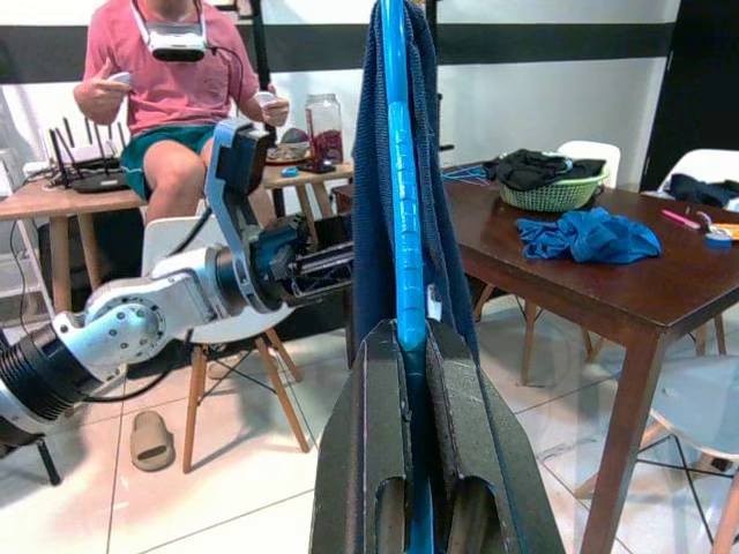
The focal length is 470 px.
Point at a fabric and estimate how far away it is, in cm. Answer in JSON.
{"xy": [173, 92], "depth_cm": 127.0}
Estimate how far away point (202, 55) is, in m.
1.216
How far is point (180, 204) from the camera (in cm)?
107.4
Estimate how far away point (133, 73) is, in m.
1.223
